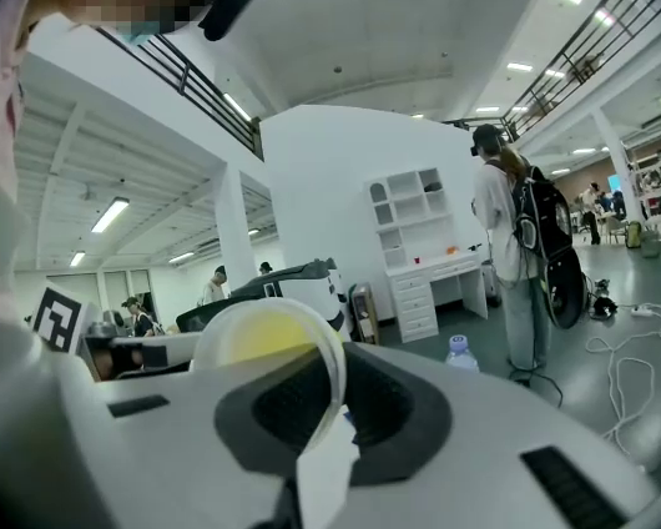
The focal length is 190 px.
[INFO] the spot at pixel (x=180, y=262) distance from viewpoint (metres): 5.02
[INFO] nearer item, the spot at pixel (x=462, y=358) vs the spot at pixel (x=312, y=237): spot at pixel (x=462, y=358)
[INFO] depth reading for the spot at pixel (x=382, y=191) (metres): 2.14
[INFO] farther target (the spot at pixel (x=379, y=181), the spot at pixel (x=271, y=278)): spot at pixel (x=379, y=181)
